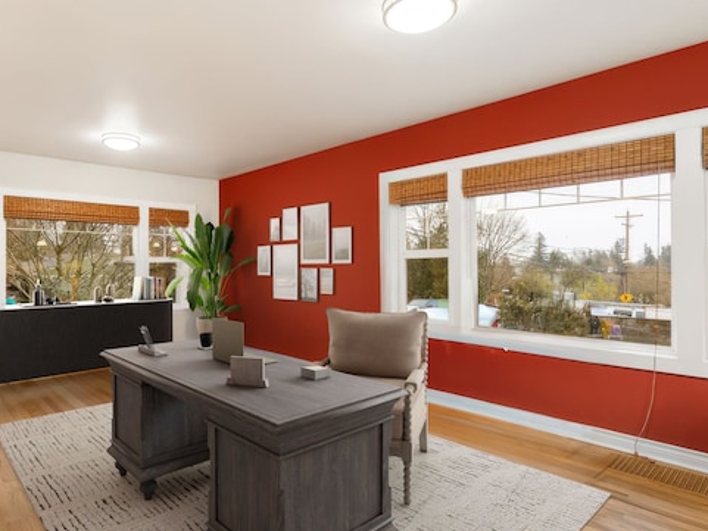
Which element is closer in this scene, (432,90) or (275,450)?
(275,450)

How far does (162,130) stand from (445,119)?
2597 mm

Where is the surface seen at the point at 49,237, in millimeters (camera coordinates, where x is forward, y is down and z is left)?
(5114, -336, 3646)

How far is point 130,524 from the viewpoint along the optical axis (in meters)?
2.07

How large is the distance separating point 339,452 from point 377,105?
2878mm

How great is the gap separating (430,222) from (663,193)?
1.75 m

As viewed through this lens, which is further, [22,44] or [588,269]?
[588,269]

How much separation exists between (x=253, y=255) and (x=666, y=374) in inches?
181

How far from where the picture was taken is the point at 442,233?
13.9 feet

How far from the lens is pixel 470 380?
3907 millimetres

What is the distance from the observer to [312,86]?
3300 mm

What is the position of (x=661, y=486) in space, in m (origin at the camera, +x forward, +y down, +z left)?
(2.68, 1.24, -1.71)

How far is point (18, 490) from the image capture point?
235 centimetres

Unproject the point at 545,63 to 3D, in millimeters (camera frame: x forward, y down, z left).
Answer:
(3095, -1303, -1224)

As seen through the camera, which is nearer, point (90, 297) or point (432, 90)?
point (432, 90)

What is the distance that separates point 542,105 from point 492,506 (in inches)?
109

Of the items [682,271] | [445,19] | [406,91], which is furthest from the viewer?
[406,91]

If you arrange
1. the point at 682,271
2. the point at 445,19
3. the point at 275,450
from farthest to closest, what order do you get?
1. the point at 682,271
2. the point at 445,19
3. the point at 275,450

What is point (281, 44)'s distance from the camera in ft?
8.78

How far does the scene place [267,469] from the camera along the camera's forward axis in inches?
62.0

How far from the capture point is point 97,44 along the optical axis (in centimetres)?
256

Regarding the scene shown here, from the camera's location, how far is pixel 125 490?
2.38 m

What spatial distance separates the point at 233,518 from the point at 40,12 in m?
2.59
